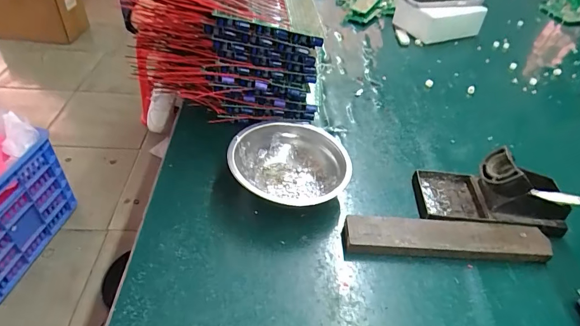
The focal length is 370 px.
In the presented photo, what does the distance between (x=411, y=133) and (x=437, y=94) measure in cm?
12.7

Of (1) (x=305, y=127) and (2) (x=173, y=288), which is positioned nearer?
(2) (x=173, y=288)

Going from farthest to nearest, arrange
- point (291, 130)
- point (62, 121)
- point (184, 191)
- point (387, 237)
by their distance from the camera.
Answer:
point (62, 121)
point (291, 130)
point (184, 191)
point (387, 237)

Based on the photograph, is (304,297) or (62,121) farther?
(62,121)

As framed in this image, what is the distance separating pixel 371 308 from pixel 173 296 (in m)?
0.170

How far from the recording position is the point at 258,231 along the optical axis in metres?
0.370

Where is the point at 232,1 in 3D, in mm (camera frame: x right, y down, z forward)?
(-59, -167, 384)

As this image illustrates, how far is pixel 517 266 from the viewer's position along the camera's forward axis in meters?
0.365

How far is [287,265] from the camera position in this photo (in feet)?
1.140

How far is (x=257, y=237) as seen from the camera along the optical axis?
36.5 centimetres

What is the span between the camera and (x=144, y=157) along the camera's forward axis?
132.7 centimetres

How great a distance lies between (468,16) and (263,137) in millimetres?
567

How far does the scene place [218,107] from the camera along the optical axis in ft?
1.559

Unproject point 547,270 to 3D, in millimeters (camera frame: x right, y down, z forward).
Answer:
(252, 106, 365)

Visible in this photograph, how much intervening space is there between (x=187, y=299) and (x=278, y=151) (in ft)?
0.645

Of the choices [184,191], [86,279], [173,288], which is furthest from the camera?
[86,279]

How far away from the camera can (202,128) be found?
0.466 metres

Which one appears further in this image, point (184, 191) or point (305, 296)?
point (184, 191)

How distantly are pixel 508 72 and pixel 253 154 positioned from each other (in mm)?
502

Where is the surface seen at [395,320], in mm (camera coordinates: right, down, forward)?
(89, 134, 317)

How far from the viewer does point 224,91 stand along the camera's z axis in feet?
1.478

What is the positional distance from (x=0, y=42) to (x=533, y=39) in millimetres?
2177

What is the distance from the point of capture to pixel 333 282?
33.6cm
